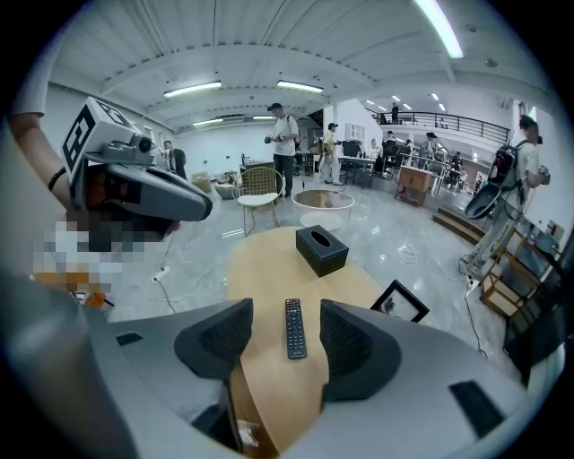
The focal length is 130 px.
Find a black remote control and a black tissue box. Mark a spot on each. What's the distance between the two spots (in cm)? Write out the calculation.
Black remote control: at (293, 317), depth ~ 35.0 cm
Black tissue box: at (319, 247), depth ~ 48.8 cm
Difference across the image ~ 21.6 cm
Depth difference = 48.8 - 35.0 = 13.8 cm
Total distance = sqrt(difference across the image**2 + depth difference**2) = sqrt(21.6**2 + 13.8**2) = 25.6 cm
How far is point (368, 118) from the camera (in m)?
3.421
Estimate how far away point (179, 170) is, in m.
2.348
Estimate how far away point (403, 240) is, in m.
1.402
